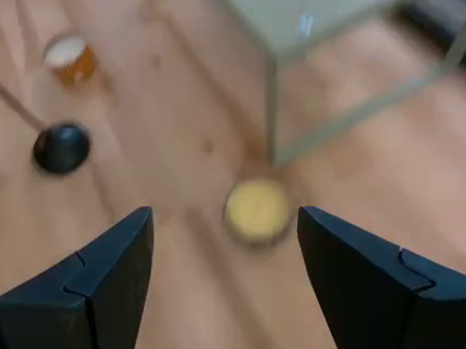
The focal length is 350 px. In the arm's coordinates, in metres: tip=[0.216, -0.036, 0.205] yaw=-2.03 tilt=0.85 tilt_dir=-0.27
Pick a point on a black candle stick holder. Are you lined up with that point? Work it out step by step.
Black candle stick holder: pixel (62, 145)
Where the gripper would land, going straight down: (267, 301)
Offset right in the picture: about -0.209 m
Offset up in the picture: about 0.162 m
Picture right, in the arm's axes = (cos(yaw), sin(yaw)) = (cos(-2.03), sin(-2.03)) = (-0.443, -0.896)
Picture up, in the arm's axes = (-sin(yaw), cos(yaw)) = (0.896, -0.443)
Move = offset right * picture right + offset up * picture up = -0.209 * (-0.443, -0.896) + 0.162 * (0.896, -0.443) = (0.238, 0.115) m
Goal = tip + move = (0.216, -0.036) + (0.238, 0.115) = (0.454, 0.079) m
Distance to move = sqrt(0.238^2 + 0.115^2) = 0.264 m
Lined up (within 0.02 m)? 0.264 >= 0.02, so no
